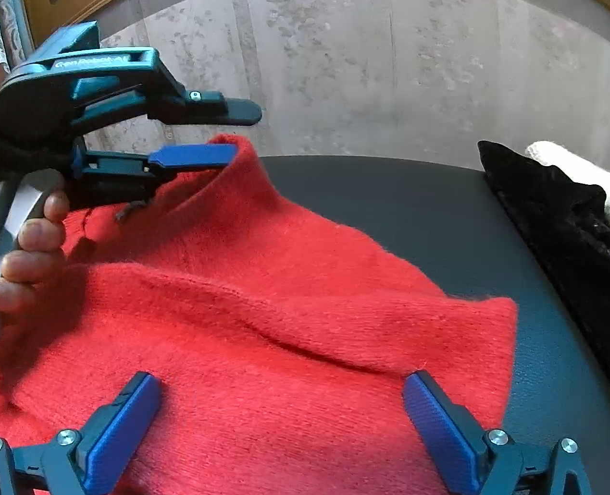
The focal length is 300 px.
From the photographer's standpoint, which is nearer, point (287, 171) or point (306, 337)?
point (306, 337)

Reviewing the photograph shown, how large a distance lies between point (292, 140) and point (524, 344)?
387 mm

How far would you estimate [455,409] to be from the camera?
7.5 cm

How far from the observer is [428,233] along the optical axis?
0.21 m

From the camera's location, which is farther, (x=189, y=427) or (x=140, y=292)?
(x=140, y=292)

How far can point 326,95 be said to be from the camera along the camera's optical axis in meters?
0.36

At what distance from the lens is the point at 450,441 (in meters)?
0.07

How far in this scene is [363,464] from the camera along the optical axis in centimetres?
7.8

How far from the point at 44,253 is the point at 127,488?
0.12 meters

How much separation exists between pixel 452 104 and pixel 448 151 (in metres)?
0.07

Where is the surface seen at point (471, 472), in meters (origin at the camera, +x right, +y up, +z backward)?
(0.046, -0.055, -0.050)

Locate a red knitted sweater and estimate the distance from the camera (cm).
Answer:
(281, 315), 11.3 cm

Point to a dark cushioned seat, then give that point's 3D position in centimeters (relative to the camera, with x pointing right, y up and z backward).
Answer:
[402,200], at (8.2, 4.1, -23.9)

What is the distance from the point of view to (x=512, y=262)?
17.8 centimetres

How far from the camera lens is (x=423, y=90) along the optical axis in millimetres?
326

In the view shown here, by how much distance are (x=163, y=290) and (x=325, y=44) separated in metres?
0.36

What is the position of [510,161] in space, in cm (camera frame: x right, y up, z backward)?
(20.7, 9.2, -23.6)

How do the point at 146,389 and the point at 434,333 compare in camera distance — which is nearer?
the point at 146,389

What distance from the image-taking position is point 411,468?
7.5cm

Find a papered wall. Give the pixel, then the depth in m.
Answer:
(378,61), 0.317 m
